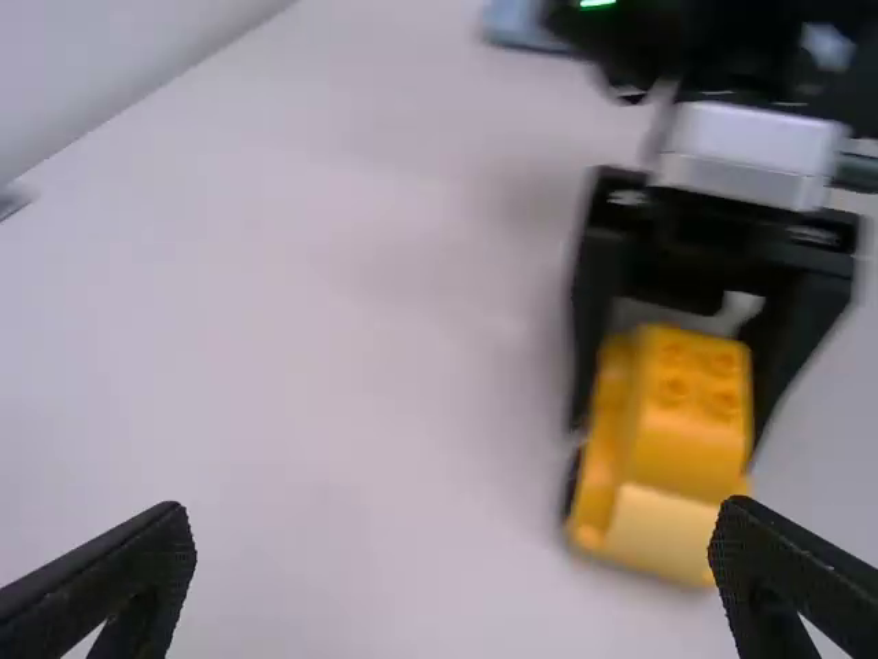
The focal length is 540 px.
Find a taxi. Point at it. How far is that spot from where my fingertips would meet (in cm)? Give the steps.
Where the fingertips would meet: at (453, 529), depth ≈ 9.5 cm
Taxi: at (686, 426), depth ≈ 17.1 cm
Forward = object depth - fingertip depth = 17.1 - 9.5 = 7.6 cm
Right of the fingertips ≈ 7.5 cm
Down from the fingertips ≈ -0.5 cm
Distance = √(forward² + right² + down²) = √(7.6² + 7.5² + (-0.5)²) = 10.7 cm
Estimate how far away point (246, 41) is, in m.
0.482
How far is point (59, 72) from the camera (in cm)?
37.2
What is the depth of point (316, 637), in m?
0.179
